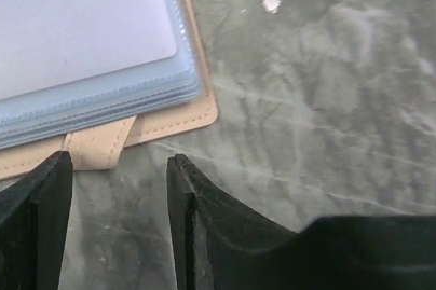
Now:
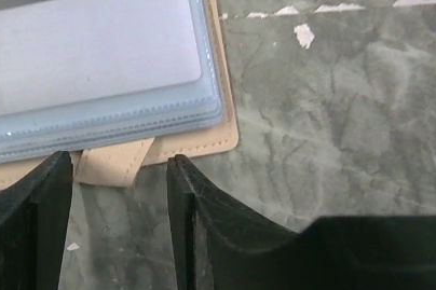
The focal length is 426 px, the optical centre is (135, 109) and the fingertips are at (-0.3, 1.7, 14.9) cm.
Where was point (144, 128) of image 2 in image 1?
[125, 106]
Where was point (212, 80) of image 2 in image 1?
[188, 54]
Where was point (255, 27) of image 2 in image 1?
out of view
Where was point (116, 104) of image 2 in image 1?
[95, 85]
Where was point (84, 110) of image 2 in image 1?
[63, 93]
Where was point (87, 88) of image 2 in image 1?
[65, 72]
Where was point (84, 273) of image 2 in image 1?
[70, 254]
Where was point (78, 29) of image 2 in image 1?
[52, 12]
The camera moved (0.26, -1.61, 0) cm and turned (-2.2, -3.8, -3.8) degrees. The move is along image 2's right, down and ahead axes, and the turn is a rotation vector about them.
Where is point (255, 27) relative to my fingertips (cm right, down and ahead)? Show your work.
Same point in image 1: out of view, so can't triangulate
Estimated depth ≈ 15.5 cm
Right of the camera = (x - centre x) · depth / focal length = (255 - 135) · 15.5 / 426 = 4.4 cm
Down from the camera = (y - centre y) · depth / focal length = (27 - 109) · 15.5 / 426 = -3.0 cm
From the fingertips = (right, down, depth) - fingertips = (4.4, -3.0, 15.5) - (-0.3, 1.7, 14.9) = (4.7, -4.7, 0.6) cm
Is that point where the fingertips would close? no
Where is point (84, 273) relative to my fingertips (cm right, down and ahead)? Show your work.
Same point in image 1: (70, 254)
Lens distortion: small
Without the rotation = (70, 254) rotated by (2.2, 3.8, 3.8) degrees = (91, 231)
Disparity in y = 231 - 273 = -42 px
Pixels from centre = 231 - 109 = 122 px
Depth = (focal length · move down - pixels from centre · move ahead) / disparity = (426 · (-1.61) - 122 · 0) / (-42) = (-685.86 - 0) / (-42) = -685.86 / (-42) = 16.3 cm
Right of the camera = (x - centre x) · depth / focal length = (84 - 135) · 16.3 / 426 = -2.0 cm
Down from the camera = (y - centre y) · depth / focal length = (273 - 109) · 16.3 / 426 = 6.3 cm
From the fingertips = (right, down, depth) - fingertips = (-2.0, 6.3, 16.3) - (-0.3, 1.7, 14.9) = (-1.7, 4.6, 1.4) cm
Is that point where the fingertips would close? no
